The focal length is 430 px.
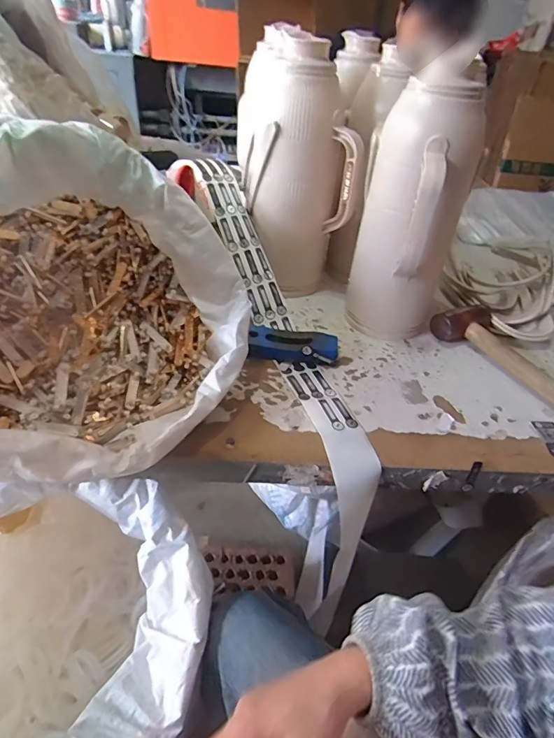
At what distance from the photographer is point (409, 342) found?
0.685m

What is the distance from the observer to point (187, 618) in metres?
0.479

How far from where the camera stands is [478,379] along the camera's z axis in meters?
0.624

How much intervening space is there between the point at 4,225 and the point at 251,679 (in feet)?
1.989

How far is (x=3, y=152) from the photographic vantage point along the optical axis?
379 millimetres

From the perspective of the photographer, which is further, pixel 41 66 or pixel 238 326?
pixel 41 66

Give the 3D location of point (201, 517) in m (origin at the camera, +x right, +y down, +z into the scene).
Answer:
(-0.215, 0.422, 1.214)

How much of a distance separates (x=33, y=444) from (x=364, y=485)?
1.113 ft

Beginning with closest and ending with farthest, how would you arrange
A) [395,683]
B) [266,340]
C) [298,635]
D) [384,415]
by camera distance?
[395,683], [298,635], [384,415], [266,340]

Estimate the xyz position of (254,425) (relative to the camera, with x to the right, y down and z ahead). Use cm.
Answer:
(-2.6, 6.8, 50.8)

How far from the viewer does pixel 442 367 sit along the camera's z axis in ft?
2.085

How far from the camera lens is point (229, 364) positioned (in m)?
0.493

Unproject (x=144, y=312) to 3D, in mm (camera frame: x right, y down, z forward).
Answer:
(-173, -75, 559)

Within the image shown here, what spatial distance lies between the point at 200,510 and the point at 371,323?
0.807 meters

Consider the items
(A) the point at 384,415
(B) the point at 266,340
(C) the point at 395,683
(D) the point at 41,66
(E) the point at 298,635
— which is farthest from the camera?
(D) the point at 41,66

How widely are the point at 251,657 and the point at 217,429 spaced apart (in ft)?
0.811

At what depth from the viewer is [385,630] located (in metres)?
0.319

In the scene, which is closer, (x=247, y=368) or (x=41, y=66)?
(x=247, y=368)

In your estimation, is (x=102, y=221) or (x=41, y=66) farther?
(x=41, y=66)

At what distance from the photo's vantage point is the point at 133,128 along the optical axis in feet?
5.403

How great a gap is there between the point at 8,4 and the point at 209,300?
1.512 meters

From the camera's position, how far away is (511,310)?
808 millimetres

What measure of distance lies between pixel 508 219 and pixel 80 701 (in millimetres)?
1292
